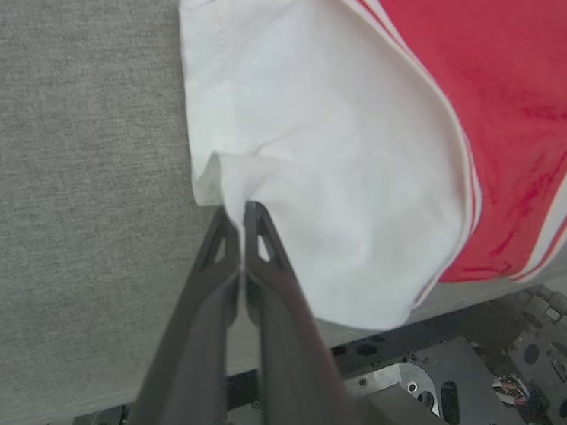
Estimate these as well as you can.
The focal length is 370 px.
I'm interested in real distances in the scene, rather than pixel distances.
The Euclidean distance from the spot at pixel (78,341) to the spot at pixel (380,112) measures 14.9 cm.
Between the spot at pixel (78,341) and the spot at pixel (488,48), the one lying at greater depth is the spot at pixel (488,48).
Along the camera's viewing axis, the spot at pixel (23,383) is 13.3 cm out.
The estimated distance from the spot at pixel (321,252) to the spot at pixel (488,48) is 11.6 cm.
